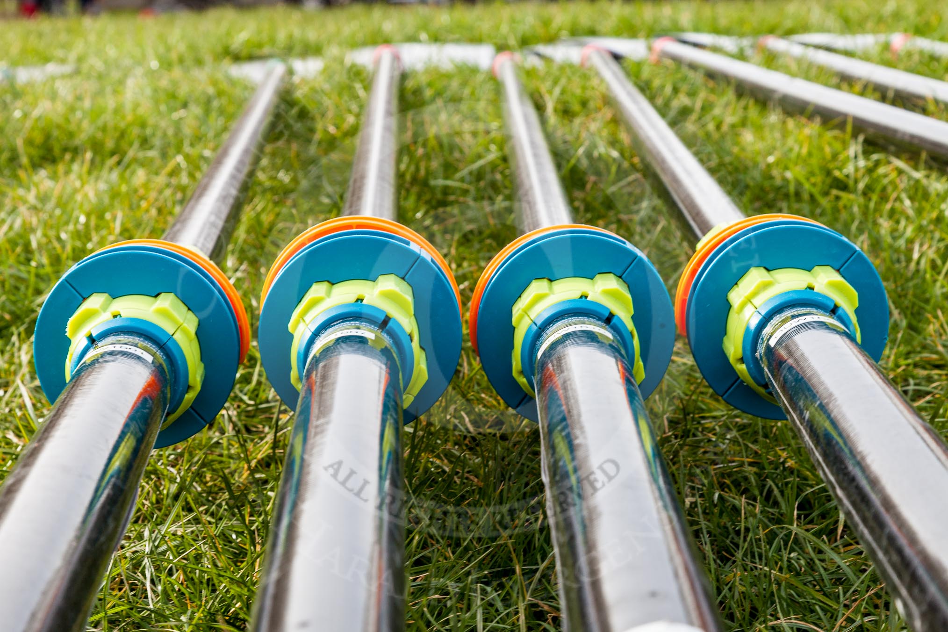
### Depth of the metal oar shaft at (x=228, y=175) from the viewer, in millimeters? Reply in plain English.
Along the camera's viewing axis, the metal oar shaft at (x=228, y=175) is 1047 mm out.

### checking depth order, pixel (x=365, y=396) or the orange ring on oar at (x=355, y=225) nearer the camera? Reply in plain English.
In this photo, of pixel (x=365, y=396) and the orange ring on oar at (x=355, y=225), the one closer to the camera is pixel (x=365, y=396).

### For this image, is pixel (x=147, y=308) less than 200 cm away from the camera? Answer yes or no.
yes

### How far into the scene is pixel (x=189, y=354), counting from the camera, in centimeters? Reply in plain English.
From where the picture was taken, pixel (x=189, y=354) is about 75.3 cm away.

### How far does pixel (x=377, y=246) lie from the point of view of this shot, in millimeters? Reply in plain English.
Seen from the camera, pixel (x=377, y=246) lies at a depth of 747 mm.

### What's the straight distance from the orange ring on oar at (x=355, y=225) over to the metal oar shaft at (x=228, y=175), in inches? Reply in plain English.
The distance separating the orange ring on oar at (x=355, y=225) and the metal oar shaft at (x=228, y=175) is roughly 12.9 in.

